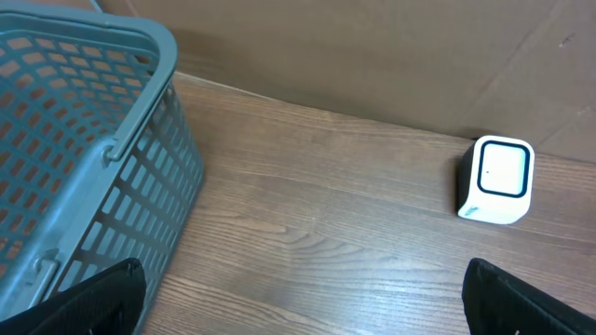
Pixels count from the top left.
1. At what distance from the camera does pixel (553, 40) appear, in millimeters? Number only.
380
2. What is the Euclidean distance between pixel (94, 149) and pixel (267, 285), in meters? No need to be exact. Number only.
0.41
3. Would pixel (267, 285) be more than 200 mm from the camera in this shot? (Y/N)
Y.
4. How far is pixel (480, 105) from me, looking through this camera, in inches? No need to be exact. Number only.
20
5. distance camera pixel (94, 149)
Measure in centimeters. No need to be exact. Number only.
56
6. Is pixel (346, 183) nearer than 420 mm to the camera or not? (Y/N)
N.
